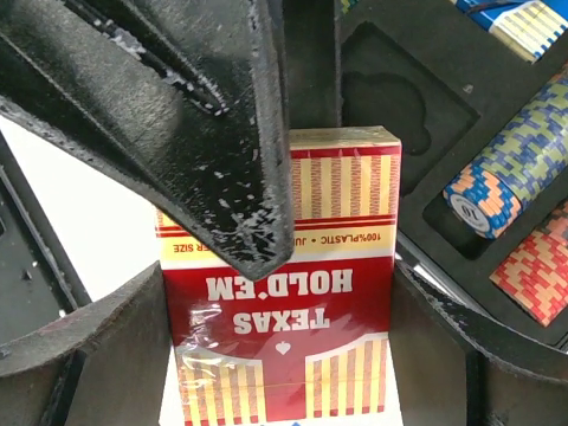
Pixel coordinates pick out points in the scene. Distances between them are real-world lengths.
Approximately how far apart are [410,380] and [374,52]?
221 millimetres

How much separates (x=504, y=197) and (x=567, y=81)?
0.074 m

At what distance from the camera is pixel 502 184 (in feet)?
0.797

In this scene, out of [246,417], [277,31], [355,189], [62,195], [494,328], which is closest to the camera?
[277,31]

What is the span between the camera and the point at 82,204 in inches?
14.02

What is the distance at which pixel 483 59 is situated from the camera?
0.265 meters

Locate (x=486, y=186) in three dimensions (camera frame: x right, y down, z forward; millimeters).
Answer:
(109, -14, 245)

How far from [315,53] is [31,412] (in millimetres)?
106

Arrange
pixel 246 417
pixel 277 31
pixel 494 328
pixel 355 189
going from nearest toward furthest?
pixel 277 31, pixel 494 328, pixel 355 189, pixel 246 417

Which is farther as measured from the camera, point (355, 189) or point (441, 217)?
point (441, 217)

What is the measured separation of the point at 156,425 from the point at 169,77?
8.9cm

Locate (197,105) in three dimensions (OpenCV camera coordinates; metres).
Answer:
(-0.015, -0.018, 0.078)

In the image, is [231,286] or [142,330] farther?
[231,286]

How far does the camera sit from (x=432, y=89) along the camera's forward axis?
0.276 meters

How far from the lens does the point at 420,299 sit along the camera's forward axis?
0.109 meters

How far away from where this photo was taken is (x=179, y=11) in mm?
69

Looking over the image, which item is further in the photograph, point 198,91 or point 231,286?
point 231,286

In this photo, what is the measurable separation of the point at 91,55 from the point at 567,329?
0.884 ft

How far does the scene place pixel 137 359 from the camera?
0.104 m

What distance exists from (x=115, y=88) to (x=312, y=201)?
0.193 ft

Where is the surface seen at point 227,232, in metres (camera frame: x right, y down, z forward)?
(-0.011, 0.004, 0.092)

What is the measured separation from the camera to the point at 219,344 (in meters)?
0.134

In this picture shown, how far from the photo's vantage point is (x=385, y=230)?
0.126 m
